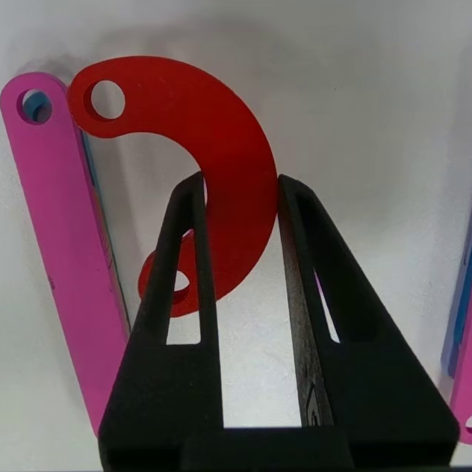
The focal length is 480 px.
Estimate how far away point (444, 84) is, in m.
0.14
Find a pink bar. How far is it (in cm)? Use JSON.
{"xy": [48, 143], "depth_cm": 13.6}
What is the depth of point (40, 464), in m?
0.19
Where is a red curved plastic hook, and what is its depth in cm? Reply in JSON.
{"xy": [184, 107], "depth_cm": 12.2}
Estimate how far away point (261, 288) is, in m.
0.16
